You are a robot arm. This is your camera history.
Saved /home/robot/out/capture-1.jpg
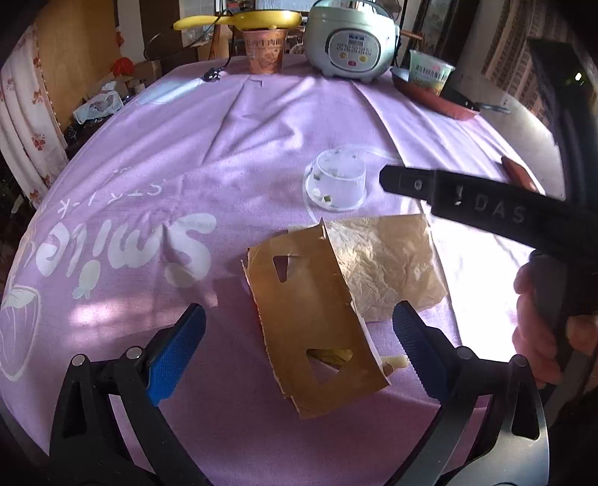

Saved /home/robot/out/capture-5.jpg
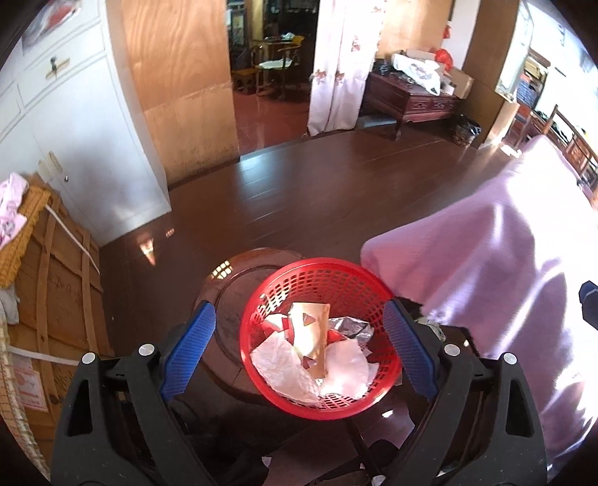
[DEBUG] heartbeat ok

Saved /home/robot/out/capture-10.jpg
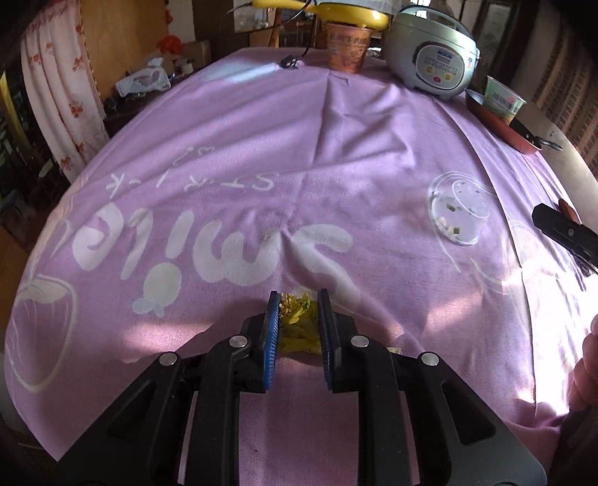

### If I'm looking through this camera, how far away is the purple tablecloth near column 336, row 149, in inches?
8.3

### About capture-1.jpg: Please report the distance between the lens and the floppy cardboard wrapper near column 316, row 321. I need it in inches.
4.7

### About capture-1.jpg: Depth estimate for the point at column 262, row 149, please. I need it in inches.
9.0

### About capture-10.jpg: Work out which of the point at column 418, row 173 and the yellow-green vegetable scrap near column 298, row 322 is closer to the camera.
yellow-green vegetable scrap near column 298, row 322

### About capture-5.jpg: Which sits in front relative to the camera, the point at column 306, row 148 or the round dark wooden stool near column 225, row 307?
round dark wooden stool near column 225, row 307

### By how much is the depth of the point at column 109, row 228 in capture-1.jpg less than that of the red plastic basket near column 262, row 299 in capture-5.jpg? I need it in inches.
4.5

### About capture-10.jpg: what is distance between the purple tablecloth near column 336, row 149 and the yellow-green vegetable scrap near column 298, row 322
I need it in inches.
6.5

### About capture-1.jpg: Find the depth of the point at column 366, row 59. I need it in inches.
13.7

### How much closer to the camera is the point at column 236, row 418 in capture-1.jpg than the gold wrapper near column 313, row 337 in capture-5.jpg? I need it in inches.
8.0

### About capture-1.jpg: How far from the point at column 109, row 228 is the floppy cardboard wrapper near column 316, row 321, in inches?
8.0

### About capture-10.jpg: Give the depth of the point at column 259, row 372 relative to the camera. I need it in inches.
2.6

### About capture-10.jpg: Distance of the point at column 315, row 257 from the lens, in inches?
5.8

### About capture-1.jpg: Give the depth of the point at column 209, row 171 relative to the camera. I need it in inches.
8.1

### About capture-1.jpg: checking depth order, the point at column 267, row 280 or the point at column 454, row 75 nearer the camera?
point at column 267, row 280

